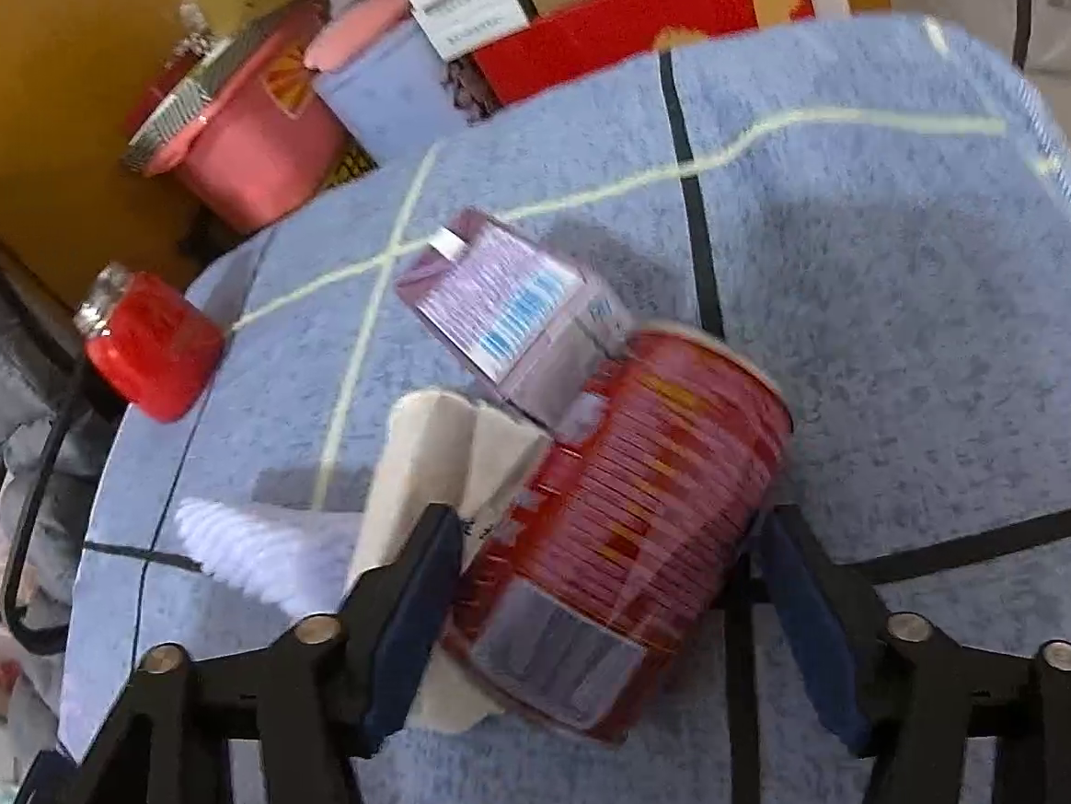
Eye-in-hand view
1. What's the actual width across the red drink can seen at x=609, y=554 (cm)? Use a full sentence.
A grasp on the red drink can seen at x=609, y=554 requires a jaw opening of about 4.6cm.
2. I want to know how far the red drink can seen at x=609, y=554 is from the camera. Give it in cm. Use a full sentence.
The camera is separated from the red drink can seen at x=609, y=554 by 9.9cm.
